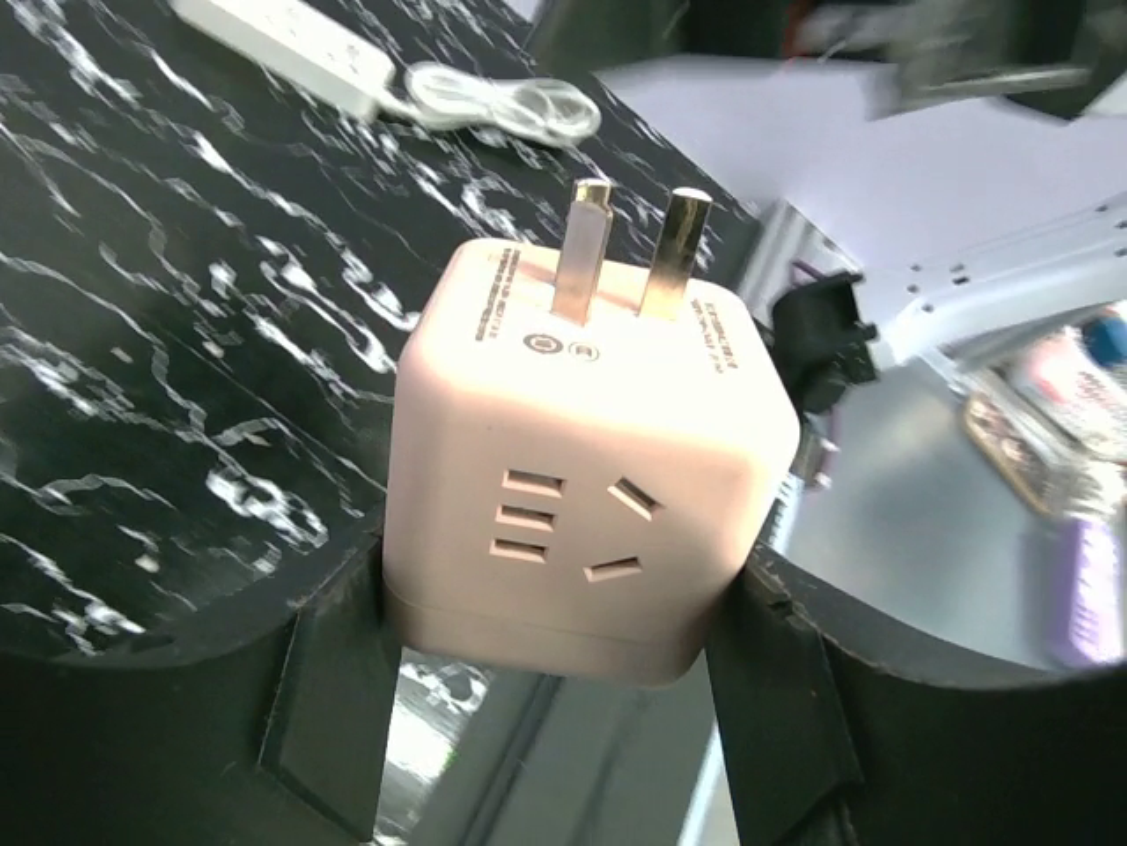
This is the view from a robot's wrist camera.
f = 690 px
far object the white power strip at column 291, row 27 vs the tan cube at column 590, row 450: The white power strip
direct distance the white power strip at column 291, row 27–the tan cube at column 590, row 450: 56.8 cm
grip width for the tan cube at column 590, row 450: 5.5 cm
